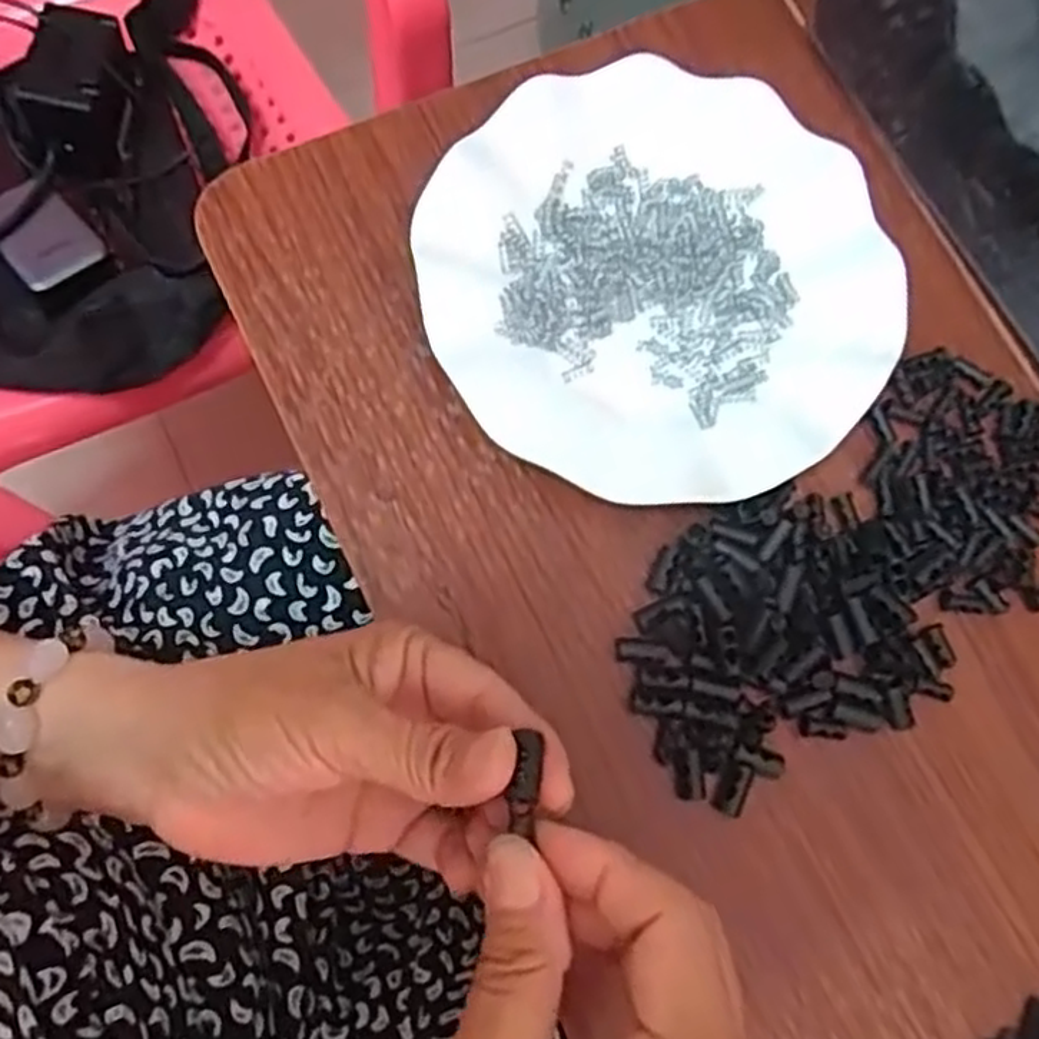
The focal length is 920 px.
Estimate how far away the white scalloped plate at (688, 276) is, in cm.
36.6
